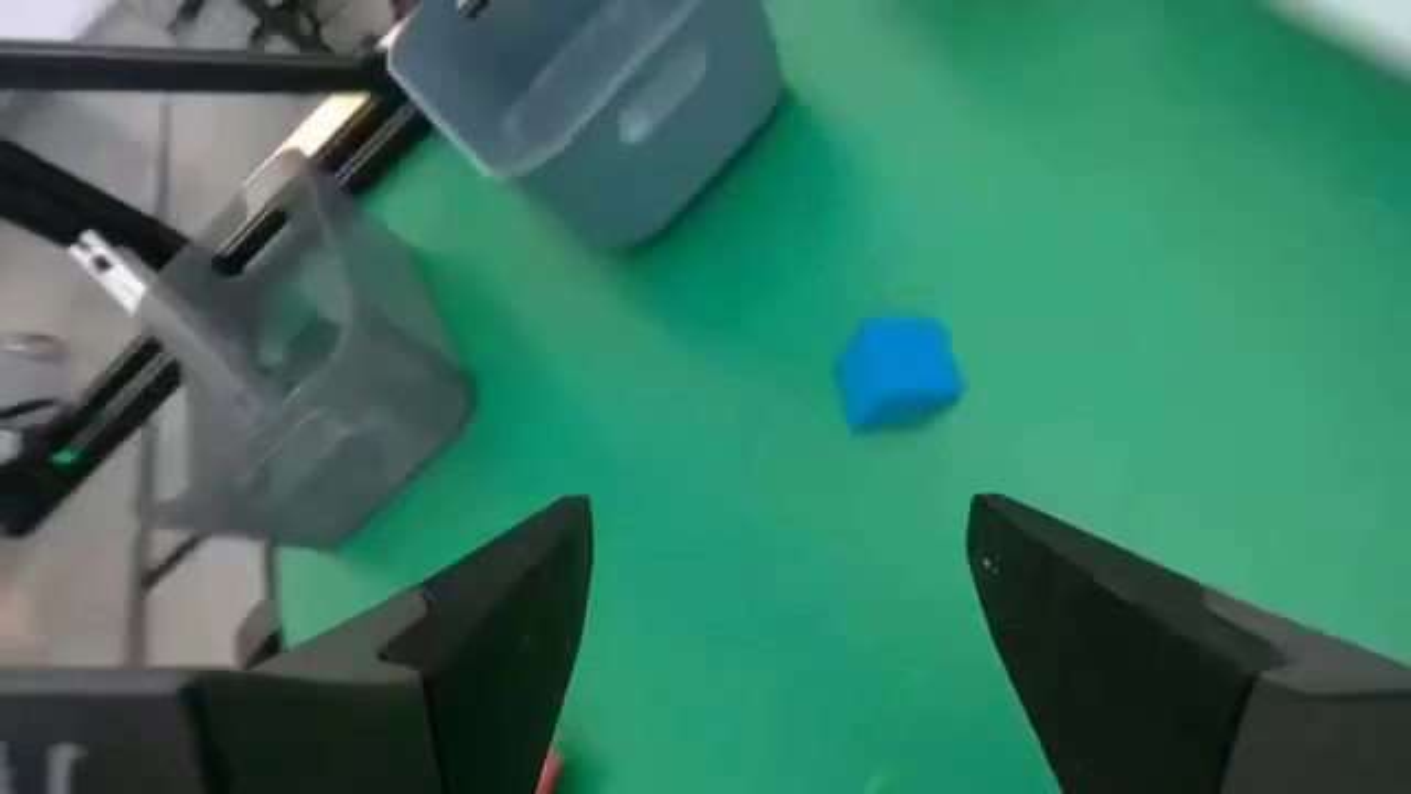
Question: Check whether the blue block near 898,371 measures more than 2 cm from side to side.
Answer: yes

